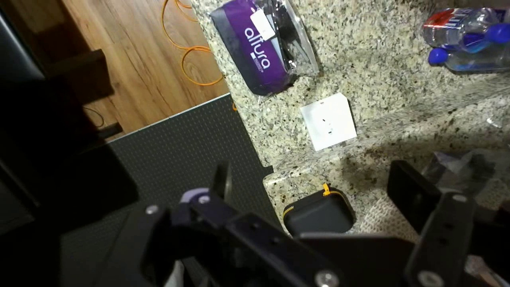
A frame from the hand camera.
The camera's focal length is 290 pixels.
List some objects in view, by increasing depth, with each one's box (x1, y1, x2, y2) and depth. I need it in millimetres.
clear plastic water bottle: [423, 8, 510, 53]; 518 mm
white paper square: [250, 9, 275, 41]; 530 mm
purple altura package: [211, 0, 319, 96]; 554 mm
clear plastic water bottle: [428, 44, 510, 71]; 576 mm
black zippered case: [283, 185, 355, 236]; 598 mm
clear plastic bag: [422, 149, 510, 210]; 626 mm
white paper square: [300, 93, 357, 151]; 687 mm
black floor mat: [60, 95, 279, 286]; 1666 mm

